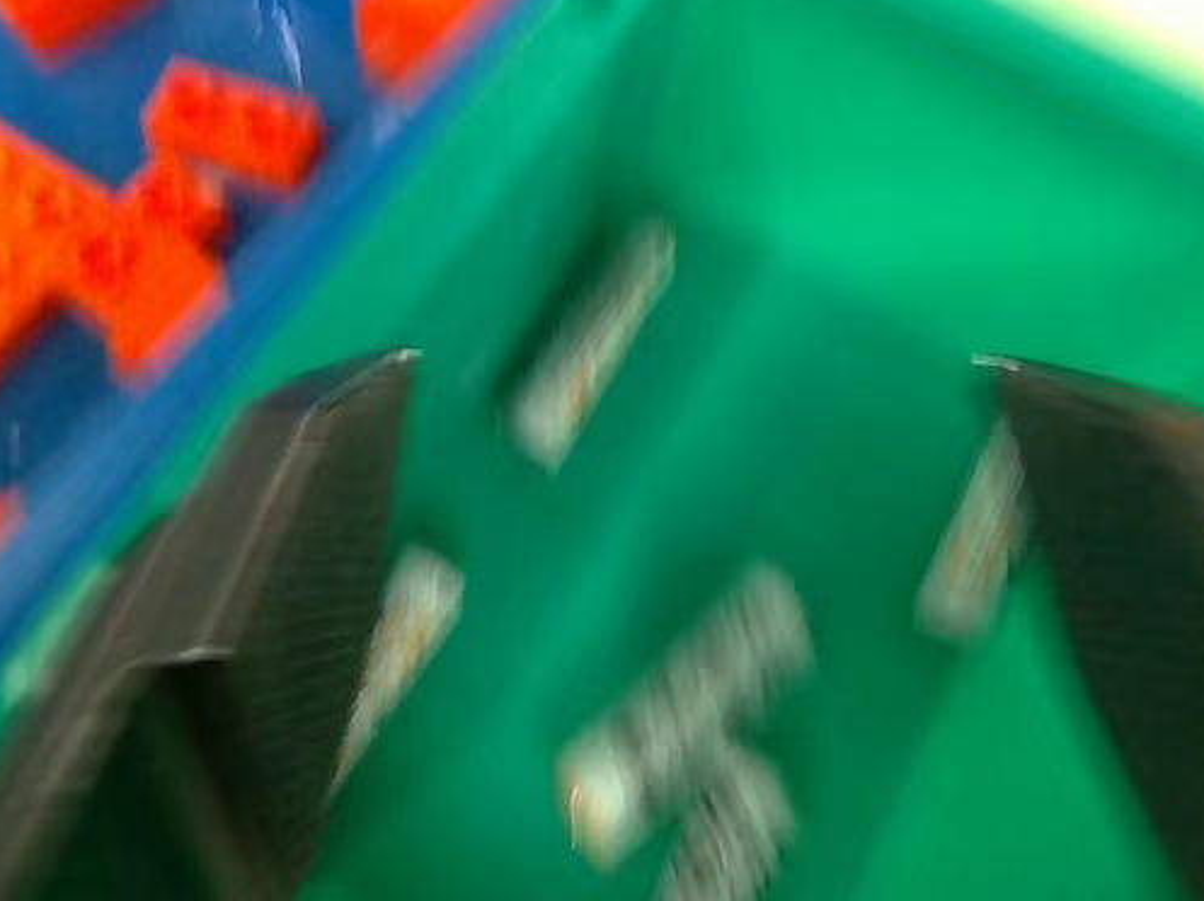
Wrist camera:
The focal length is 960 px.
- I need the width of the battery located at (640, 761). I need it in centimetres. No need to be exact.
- Approx. 2cm
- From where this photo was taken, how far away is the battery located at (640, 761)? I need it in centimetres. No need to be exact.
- Approx. 17cm
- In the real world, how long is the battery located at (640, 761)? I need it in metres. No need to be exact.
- Approx. 0.06m
